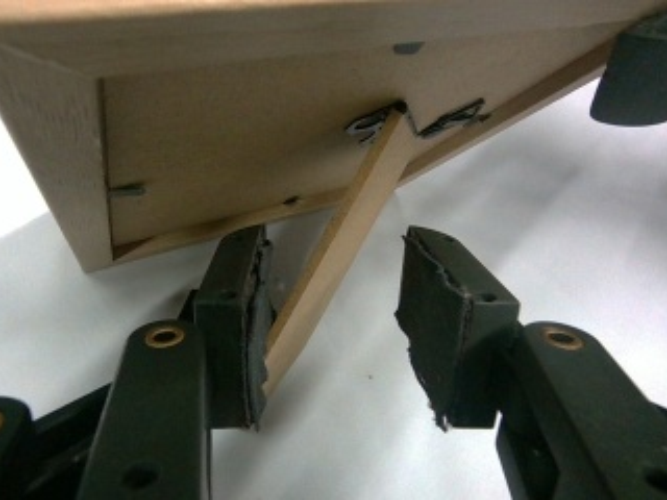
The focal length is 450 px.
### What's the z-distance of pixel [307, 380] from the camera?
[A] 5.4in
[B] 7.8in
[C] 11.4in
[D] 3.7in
[A] 5.4in

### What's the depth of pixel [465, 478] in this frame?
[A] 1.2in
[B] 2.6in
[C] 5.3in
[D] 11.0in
[C] 5.3in

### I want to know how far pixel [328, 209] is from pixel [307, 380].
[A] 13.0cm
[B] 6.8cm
[B] 6.8cm

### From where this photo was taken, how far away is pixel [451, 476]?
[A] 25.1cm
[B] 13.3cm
[B] 13.3cm

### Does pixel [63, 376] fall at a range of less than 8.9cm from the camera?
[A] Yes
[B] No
[B] No

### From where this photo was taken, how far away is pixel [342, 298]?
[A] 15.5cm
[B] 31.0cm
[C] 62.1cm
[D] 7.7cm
[A] 15.5cm

